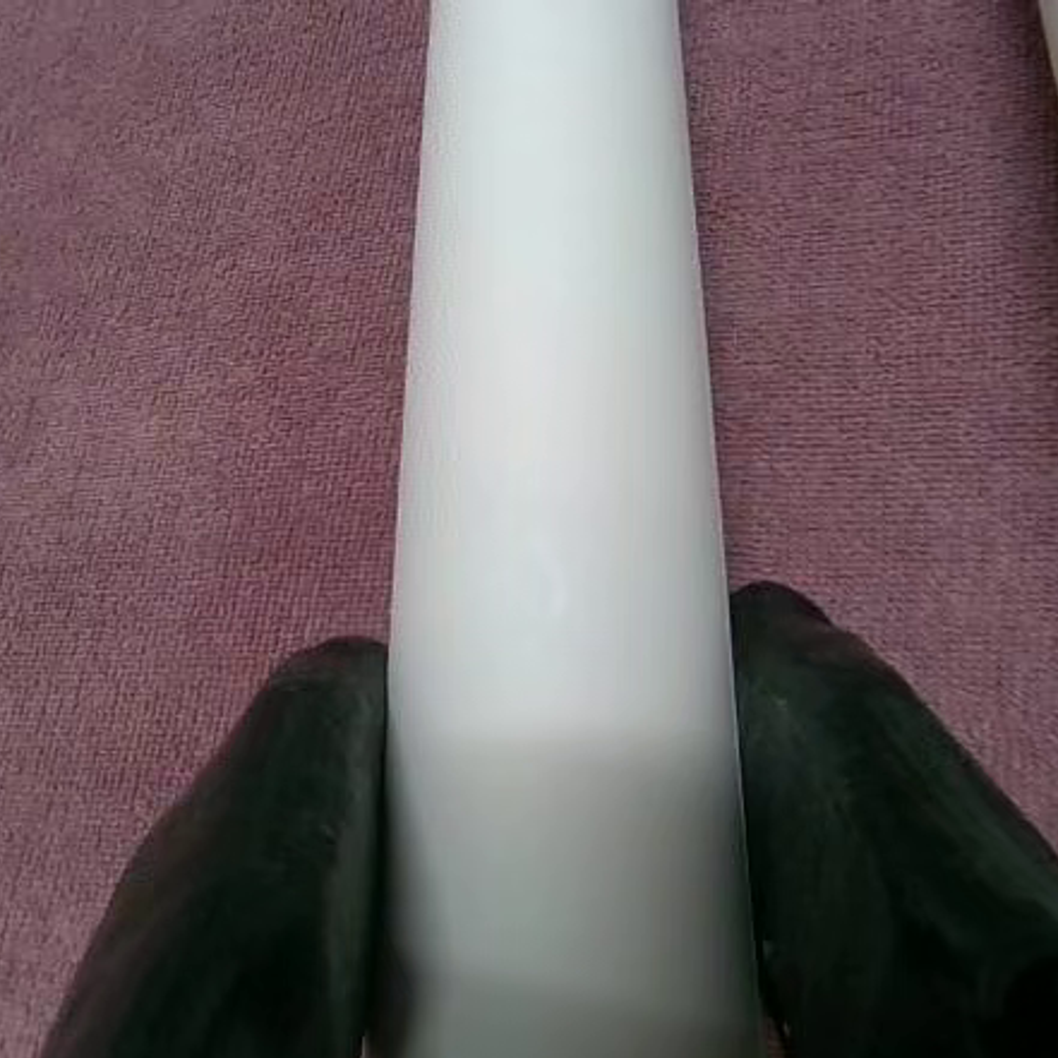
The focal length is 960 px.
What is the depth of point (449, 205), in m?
0.11
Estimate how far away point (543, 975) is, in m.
0.07
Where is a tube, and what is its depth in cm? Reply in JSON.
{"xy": [569, 1006], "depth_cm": 6.8}
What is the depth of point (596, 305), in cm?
10.0
